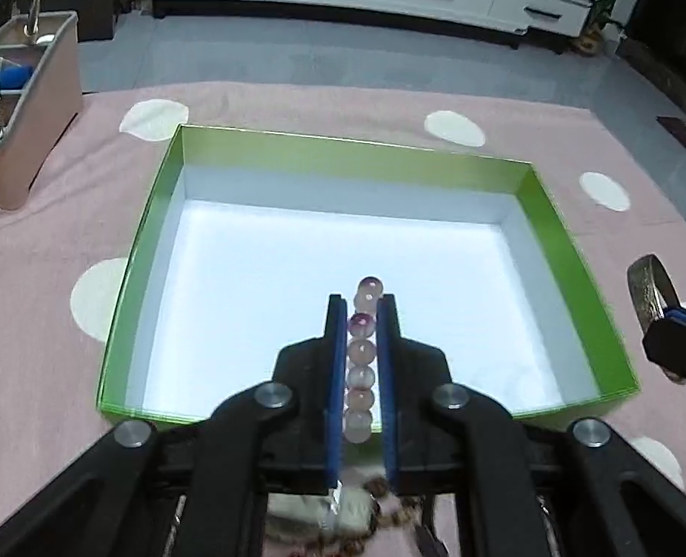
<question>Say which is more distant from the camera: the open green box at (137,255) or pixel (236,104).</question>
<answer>pixel (236,104)</answer>
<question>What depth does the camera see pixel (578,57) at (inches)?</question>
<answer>around 82.0 in</answer>
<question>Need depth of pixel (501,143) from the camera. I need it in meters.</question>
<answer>around 0.486 m</answer>
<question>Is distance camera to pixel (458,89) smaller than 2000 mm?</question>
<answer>yes</answer>
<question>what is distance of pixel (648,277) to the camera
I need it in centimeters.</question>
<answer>around 14.7 cm</answer>
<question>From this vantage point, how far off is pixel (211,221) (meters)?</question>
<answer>around 0.335 m</answer>
